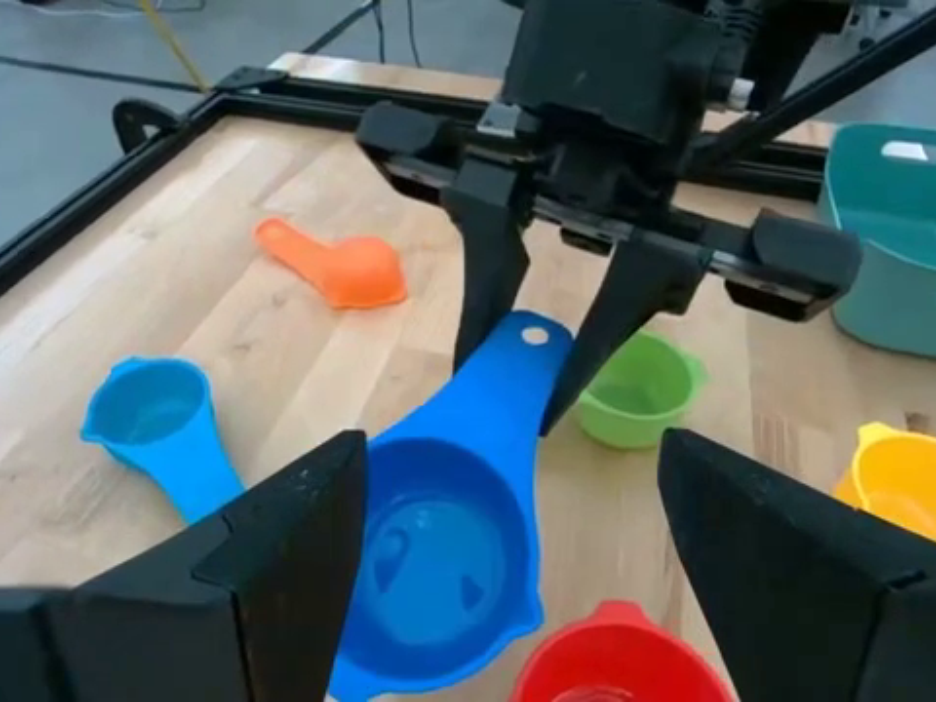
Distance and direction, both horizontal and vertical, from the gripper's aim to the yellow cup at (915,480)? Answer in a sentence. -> For a straight-on approach to the yellow cup at (915,480), shift the end effector 22.9 cm right and 11.9 cm down.
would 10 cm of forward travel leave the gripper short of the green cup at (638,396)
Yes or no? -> Yes
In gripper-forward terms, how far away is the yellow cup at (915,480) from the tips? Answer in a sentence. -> Along the tool axis, the yellow cup at (915,480) sits beyond the tool tip by 19.2 cm.
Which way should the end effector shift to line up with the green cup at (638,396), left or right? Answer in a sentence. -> For alignment with the green cup at (638,396), the direction of travel is right.
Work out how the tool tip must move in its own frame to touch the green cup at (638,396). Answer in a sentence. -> The hand-frame displacement from the fingertips to the green cup at (638,396) is 10.0 cm right, 10.3 cm down and 26.6 cm forward.
